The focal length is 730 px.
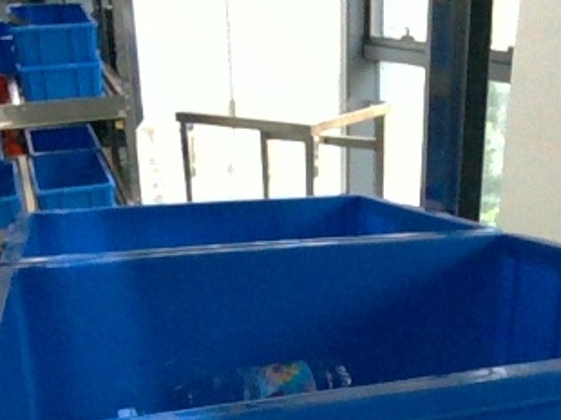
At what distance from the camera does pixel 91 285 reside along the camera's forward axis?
1.956 feet

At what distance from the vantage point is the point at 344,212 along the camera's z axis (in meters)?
1.011

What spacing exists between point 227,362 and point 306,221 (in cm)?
38.4

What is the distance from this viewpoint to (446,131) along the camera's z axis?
864 millimetres

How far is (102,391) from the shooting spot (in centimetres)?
60.6

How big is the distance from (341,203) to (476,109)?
0.238 meters

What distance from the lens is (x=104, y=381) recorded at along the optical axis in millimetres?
606

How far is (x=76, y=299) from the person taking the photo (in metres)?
0.593

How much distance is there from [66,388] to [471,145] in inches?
20.55

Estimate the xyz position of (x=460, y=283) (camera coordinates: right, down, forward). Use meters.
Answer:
(0.176, 0.072, 0.708)

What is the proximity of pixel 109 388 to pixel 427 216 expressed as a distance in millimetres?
420

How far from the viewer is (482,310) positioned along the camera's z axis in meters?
0.708

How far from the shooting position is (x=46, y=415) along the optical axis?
0.591 metres

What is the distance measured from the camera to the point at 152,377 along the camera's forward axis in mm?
619

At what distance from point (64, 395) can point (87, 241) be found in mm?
336

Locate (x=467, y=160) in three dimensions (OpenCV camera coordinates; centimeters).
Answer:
(21.7, -5.7, 85.3)

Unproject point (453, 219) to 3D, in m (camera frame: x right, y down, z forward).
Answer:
(0.190, 0.012, 0.804)
